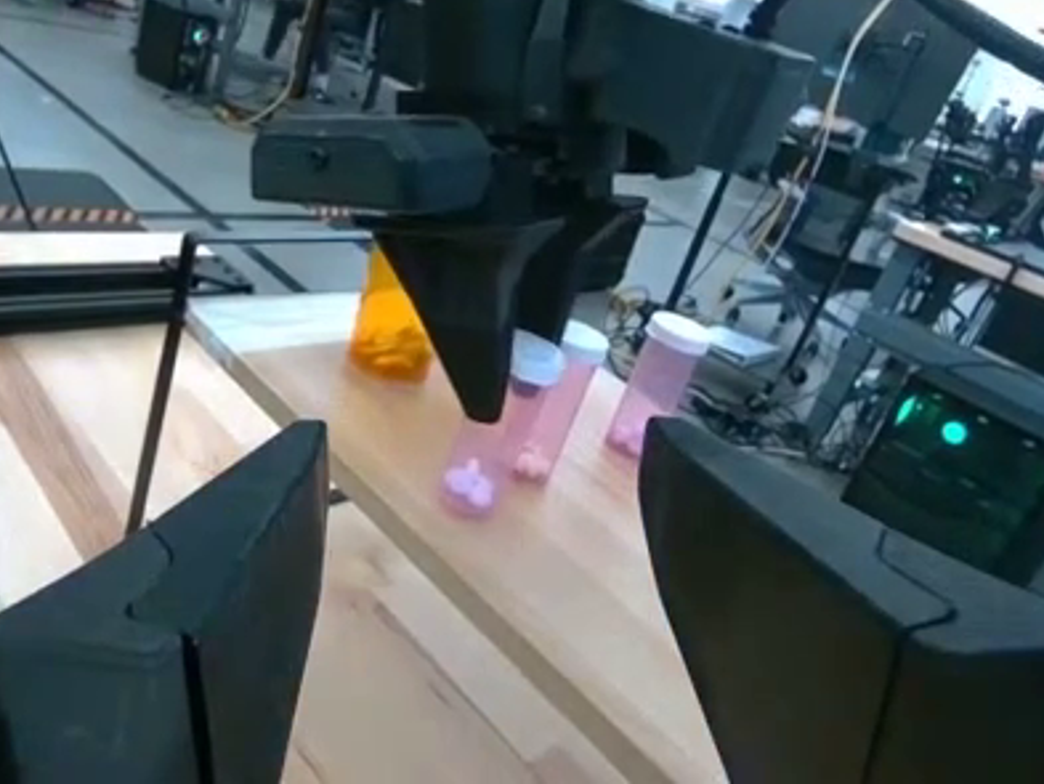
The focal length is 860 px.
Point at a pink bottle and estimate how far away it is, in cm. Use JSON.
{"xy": [678, 341], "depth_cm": 35.7}
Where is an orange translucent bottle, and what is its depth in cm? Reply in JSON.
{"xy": [389, 341], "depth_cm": 38.0}
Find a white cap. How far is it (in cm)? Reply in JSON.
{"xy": [537, 357], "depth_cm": 28.8}
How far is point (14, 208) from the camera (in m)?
2.88
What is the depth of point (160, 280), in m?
0.74
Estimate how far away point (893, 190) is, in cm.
283.2
